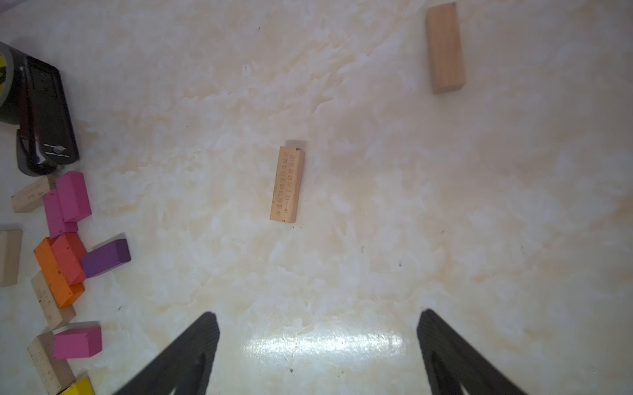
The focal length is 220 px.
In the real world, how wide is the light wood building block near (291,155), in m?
My estimate is 0.028 m.
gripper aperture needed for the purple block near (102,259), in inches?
Somewhere near 1.2 in.
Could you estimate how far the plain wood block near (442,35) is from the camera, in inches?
Looks like 8.3 in.
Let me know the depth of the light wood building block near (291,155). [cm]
It's 23.6 cm away.
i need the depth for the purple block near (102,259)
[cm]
Approximately 28.2 cm.
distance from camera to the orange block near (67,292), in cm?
29.1 cm, roughly.
